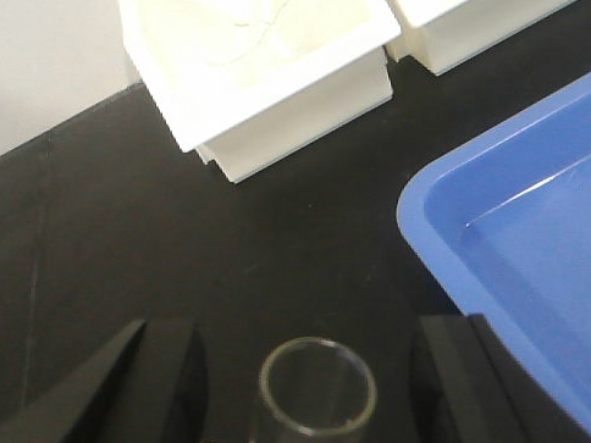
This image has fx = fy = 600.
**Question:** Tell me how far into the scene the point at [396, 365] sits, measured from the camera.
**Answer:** 10.4 in.

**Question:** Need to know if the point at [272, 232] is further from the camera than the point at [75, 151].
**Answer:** No.

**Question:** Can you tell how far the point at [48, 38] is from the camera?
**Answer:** 22.5 in.

